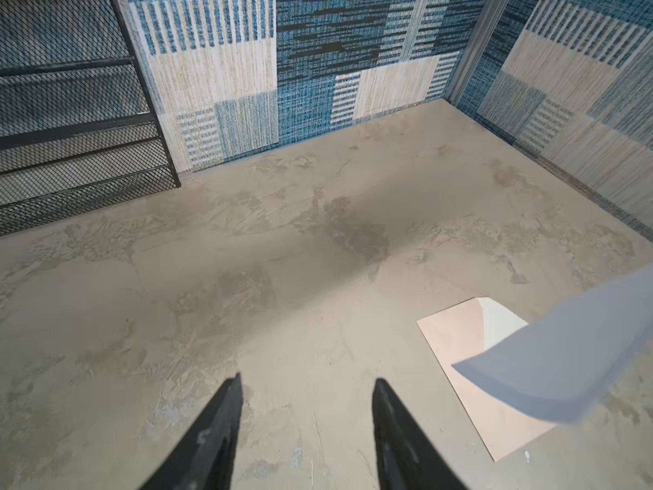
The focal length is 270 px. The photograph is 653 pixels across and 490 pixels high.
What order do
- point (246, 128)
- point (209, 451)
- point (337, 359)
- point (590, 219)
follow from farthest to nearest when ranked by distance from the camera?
point (590, 219), point (246, 128), point (337, 359), point (209, 451)

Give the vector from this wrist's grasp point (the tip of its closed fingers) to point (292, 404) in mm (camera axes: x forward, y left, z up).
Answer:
(236, 34, -129)

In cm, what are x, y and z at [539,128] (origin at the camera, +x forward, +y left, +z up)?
(71.1, -51.9, 26.8)

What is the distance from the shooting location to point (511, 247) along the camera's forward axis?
52.1cm

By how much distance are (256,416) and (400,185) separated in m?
0.460

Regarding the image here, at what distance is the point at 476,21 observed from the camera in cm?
70.7

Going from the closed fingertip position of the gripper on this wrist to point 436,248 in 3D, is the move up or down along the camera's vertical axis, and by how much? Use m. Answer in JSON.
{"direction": "up", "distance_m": 0.043}

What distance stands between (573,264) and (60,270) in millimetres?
834

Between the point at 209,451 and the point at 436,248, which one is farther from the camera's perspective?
the point at 436,248

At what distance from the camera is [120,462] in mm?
276

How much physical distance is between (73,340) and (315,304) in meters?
0.316

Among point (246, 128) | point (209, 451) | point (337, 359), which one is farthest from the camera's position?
point (246, 128)

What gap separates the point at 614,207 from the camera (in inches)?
25.76

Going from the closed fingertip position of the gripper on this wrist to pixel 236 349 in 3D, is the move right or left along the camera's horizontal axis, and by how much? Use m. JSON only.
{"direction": "left", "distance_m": 0.111}

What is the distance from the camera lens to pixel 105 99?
0.379 meters

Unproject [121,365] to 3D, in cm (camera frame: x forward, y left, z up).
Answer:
(32.3, 25.4, -13.9)

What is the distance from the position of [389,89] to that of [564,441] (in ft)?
2.267

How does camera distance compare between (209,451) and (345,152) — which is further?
(345,152)

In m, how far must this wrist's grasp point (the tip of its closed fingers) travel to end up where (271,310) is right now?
0.305

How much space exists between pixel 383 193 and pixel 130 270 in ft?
1.494

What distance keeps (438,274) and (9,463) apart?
1.862 ft

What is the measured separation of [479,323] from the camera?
16.75 inches

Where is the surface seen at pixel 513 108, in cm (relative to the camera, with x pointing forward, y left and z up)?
(74.0, -47.9, 33.1)

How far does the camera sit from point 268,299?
0.398 metres

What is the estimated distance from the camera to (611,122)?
0.607 meters

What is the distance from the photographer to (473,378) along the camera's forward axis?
38.0 cm

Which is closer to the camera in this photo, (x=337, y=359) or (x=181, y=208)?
(x=337, y=359)
